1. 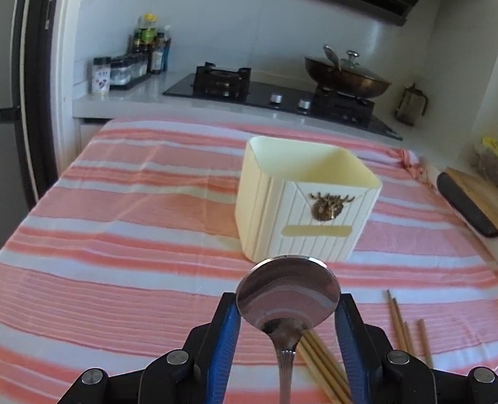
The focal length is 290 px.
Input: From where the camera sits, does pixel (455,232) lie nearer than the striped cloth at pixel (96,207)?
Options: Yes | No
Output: No
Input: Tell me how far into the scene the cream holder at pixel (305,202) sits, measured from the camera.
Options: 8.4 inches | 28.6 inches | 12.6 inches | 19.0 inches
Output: 12.6 inches
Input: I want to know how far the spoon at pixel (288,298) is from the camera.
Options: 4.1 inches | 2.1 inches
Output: 4.1 inches
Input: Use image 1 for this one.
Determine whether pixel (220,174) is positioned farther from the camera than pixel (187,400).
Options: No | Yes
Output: Yes
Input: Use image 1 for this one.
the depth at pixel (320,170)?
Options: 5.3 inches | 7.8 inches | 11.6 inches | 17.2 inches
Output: 17.2 inches
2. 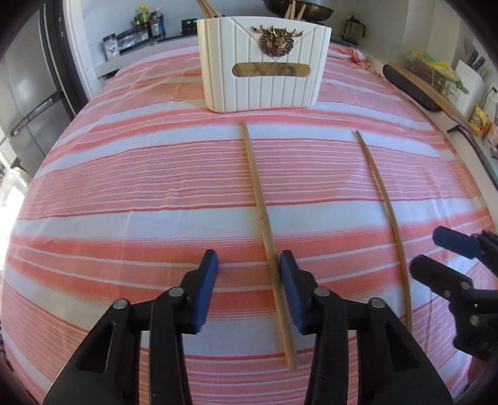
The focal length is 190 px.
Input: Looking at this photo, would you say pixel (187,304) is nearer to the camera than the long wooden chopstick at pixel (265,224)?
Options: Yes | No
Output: Yes
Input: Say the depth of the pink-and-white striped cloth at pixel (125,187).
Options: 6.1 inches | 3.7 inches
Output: 6.1 inches
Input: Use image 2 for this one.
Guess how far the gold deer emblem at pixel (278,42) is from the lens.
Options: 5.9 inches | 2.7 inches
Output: 5.9 inches
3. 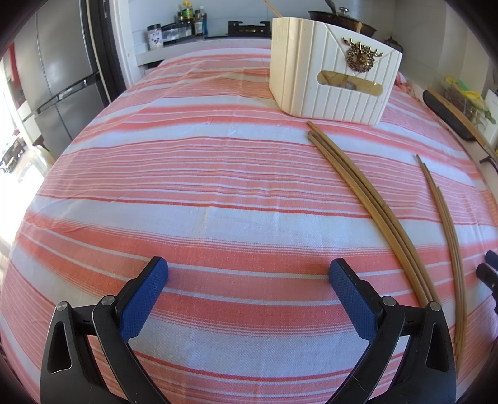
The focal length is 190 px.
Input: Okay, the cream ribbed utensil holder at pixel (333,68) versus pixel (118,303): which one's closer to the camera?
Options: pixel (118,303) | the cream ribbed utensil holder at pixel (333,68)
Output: pixel (118,303)
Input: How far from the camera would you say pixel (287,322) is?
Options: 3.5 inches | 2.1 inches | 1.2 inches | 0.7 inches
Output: 3.5 inches
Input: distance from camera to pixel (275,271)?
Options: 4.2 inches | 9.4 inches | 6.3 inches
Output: 4.2 inches
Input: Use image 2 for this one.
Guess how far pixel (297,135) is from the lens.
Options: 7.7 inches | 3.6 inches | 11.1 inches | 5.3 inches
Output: 7.7 inches
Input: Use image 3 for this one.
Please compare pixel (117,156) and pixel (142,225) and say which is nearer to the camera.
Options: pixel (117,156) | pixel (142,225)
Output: pixel (142,225)
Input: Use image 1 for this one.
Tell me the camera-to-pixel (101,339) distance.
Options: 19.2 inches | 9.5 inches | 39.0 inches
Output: 9.5 inches
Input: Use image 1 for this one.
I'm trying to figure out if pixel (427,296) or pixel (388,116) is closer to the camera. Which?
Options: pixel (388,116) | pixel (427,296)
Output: pixel (427,296)
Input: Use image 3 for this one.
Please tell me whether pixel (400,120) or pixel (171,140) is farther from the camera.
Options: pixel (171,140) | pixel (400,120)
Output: pixel (400,120)
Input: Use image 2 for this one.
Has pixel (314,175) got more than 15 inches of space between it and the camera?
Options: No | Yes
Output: No
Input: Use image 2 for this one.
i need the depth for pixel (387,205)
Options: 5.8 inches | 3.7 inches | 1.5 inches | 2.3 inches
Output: 5.8 inches
